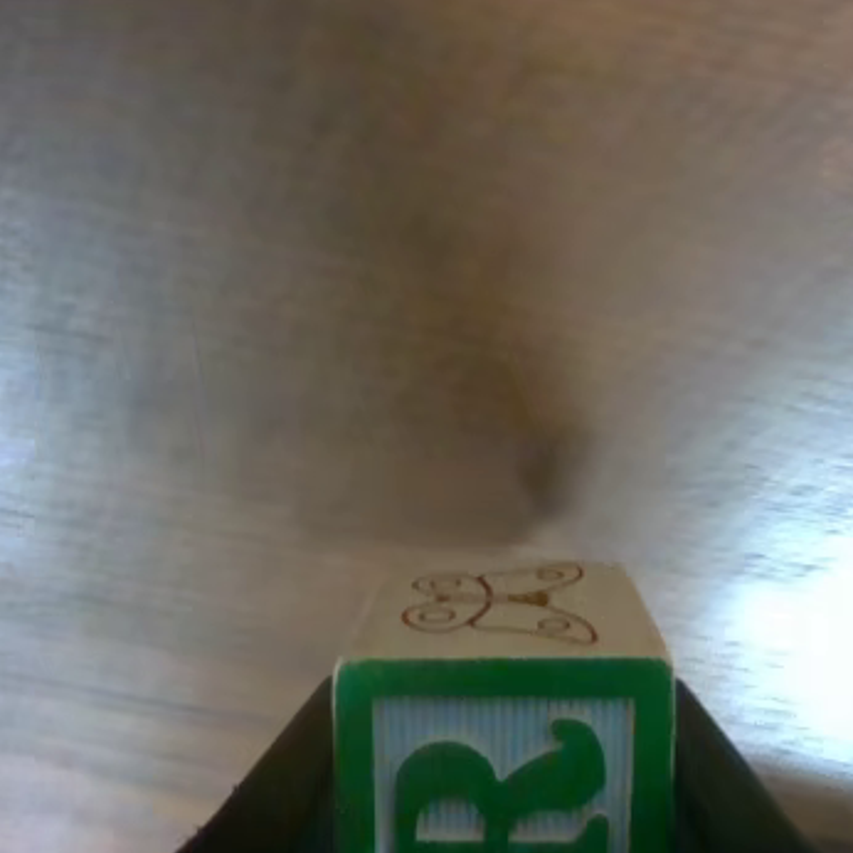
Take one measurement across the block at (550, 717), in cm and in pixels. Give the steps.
Actual size ≈ 2.9 cm
Endpoints: (334, 717), (674, 717)
Size in the image = 674 - 334 = 340 px
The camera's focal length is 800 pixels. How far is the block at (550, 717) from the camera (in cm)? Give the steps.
Depth = focal length * actual size / size in the image = 800 * 2.9 / 340 = 6.8 cm
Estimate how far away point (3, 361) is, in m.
0.103
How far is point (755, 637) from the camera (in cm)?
11.9
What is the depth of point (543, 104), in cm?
8.4
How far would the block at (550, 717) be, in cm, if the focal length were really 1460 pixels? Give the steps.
Depth = focal length * actual size / size in the image = 1460 * 2.9 / 340 = 12.5 cm
